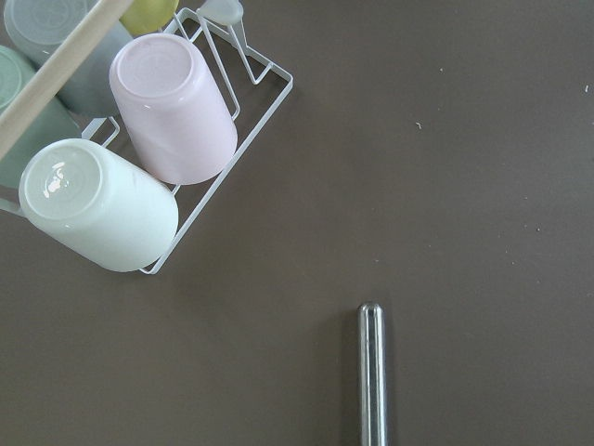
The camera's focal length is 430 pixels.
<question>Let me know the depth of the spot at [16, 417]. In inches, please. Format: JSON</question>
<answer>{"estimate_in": 14.8}</answer>
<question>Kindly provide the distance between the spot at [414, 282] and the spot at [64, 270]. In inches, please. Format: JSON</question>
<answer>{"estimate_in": 12.7}</answer>
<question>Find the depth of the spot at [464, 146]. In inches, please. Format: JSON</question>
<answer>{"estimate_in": 16.5}</answer>
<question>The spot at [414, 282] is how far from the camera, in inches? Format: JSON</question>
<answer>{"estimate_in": 15.7}</answer>
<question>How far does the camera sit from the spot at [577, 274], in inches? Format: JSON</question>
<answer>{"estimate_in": 15.8}</answer>
